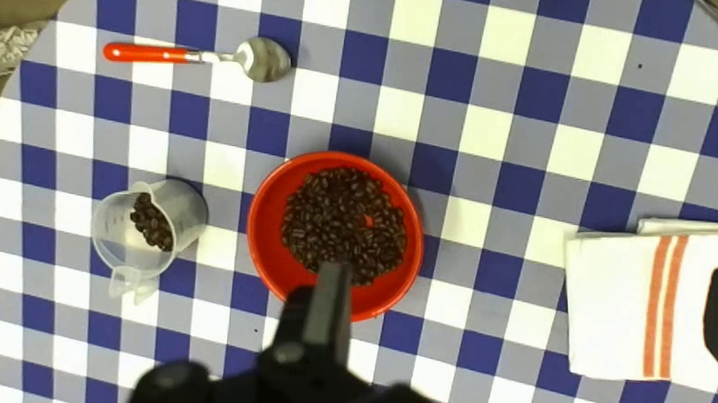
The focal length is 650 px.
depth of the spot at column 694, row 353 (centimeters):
58
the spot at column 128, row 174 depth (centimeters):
67
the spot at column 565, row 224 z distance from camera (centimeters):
59
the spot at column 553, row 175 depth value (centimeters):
58
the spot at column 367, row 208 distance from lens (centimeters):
62
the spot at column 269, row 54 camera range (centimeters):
59
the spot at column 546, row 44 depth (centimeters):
56
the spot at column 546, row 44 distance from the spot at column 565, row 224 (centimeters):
16
